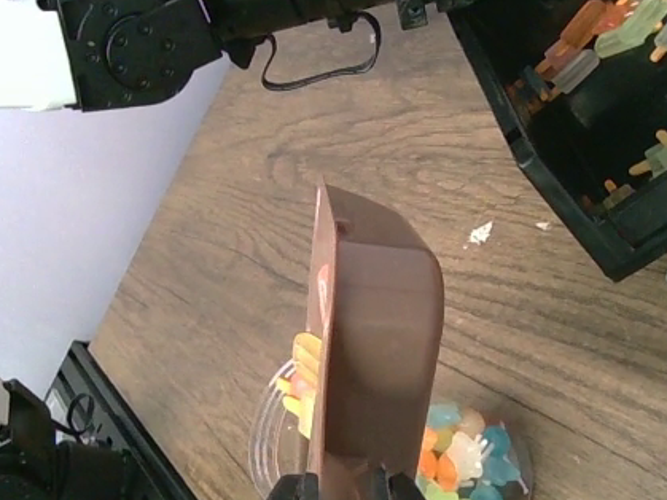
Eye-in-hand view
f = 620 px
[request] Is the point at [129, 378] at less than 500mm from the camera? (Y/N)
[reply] N
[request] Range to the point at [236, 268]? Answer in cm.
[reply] about 56.8cm
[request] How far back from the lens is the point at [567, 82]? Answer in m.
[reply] about 0.364m
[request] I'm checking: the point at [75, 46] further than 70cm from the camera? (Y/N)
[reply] N
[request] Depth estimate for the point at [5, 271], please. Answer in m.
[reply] about 0.743m
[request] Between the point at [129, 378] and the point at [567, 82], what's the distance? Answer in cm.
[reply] about 49.9cm
